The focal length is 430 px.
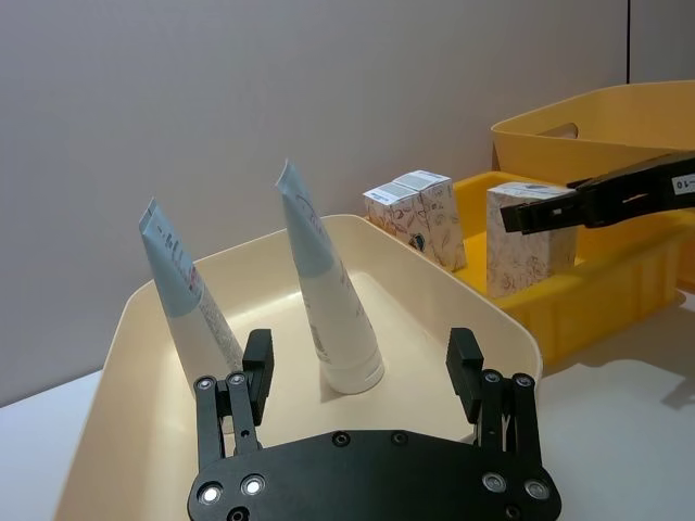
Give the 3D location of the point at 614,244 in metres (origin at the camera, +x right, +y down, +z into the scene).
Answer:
(0.234, -0.015, 0.370)

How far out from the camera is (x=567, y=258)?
330mm

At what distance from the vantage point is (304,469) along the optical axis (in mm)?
117

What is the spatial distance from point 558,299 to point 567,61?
15.37 inches

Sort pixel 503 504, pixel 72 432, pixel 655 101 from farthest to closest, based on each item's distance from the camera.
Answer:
pixel 655 101 > pixel 72 432 > pixel 503 504

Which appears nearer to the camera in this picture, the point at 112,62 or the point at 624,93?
the point at 112,62

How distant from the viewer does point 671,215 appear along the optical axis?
0.31m

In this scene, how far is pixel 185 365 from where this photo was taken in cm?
29.5

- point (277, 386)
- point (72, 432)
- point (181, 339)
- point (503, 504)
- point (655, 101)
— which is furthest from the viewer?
point (655, 101)

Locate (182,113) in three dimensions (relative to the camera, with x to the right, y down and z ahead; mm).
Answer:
(-158, -144, 411)

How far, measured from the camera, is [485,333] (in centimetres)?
26.4

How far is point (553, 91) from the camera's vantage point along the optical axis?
52.6cm

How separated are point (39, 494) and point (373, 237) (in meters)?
0.35

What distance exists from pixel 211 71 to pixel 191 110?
0.136 feet

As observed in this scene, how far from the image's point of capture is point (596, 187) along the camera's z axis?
23.7cm

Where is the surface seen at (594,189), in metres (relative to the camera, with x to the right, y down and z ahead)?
(0.139, -0.041, 0.237)

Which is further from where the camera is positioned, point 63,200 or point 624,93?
point 624,93

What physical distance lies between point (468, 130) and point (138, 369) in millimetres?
433

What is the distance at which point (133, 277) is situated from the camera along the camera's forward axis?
449 millimetres

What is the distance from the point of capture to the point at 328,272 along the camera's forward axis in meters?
0.28

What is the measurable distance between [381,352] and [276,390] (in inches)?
3.71

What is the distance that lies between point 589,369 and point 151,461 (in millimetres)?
314
